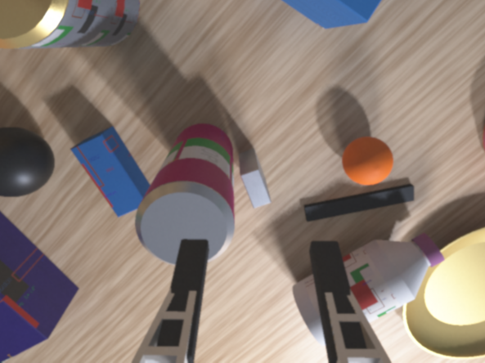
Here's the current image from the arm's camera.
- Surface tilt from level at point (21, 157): 51 deg
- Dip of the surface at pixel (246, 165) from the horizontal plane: 90 deg
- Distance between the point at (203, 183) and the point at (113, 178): 13.7 cm
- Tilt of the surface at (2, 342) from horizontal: 0 deg
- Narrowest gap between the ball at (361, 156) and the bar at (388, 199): 2.5 cm
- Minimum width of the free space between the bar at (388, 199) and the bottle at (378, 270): 3.2 cm
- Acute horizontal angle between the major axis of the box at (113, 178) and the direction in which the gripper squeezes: 65 deg
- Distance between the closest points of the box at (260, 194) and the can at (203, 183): 0.5 cm
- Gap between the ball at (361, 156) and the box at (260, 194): 7.0 cm
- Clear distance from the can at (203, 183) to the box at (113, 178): 3.5 cm
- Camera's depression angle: 66 deg
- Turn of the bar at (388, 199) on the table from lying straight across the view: 12 deg
